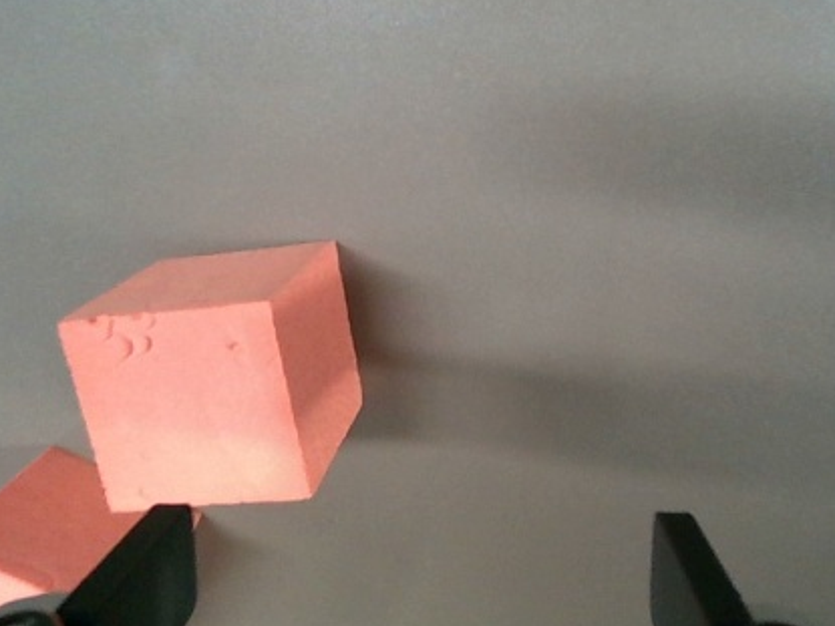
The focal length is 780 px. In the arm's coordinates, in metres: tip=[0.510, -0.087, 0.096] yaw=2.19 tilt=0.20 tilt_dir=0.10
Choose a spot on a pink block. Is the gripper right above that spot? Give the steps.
Pink block: pixel (214, 373)
Where the gripper would land: (472, 362)
Gap right in the picture ≈ -0.063 m
Gap up in the picture ≈ 0.020 m
Picture right, in the arm's axes = (cos(yaw), sin(yaw)) = (cos(2.19), sin(2.19)) = (-0.580, 0.814)
Picture up, in the arm's axes = (-sin(yaw), cos(yaw)) = (-0.814, -0.580)
Move = gap right * picture right + gap up * picture up = -0.063 * (-0.580, 0.814) + 0.020 * (-0.814, -0.580) = (0.020, -0.063) m
New position = tip + move = (0.510, -0.087) + (0.020, -0.063) = (0.530, -0.150) m
Length of the move = sqrt(0.020^2 + (-0.063)^2) = 0.066 m
Lined up (within 0.02 m)? 0.066 >= 0.02, so no
